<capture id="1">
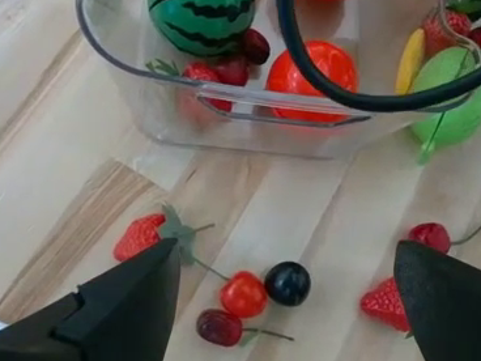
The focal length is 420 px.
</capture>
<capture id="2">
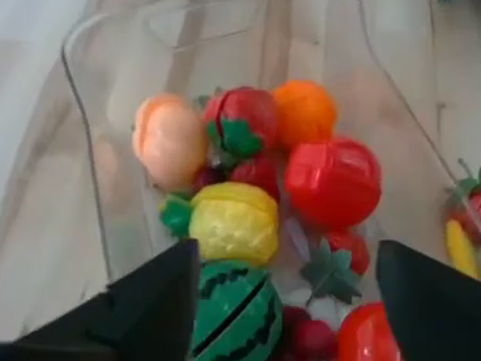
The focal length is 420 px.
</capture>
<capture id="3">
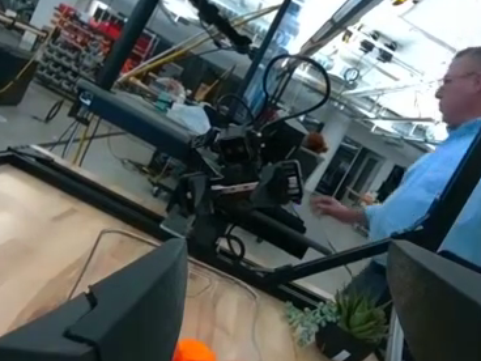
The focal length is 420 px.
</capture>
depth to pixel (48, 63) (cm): 355.1
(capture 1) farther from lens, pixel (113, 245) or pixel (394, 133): pixel (394, 133)
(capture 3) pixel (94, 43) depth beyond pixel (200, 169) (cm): 282.7
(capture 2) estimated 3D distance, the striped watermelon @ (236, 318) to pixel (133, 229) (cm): 12.0
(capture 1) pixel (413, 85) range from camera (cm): 27.4
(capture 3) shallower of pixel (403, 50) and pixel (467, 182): pixel (467, 182)
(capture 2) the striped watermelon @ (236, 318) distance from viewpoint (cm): 19.4
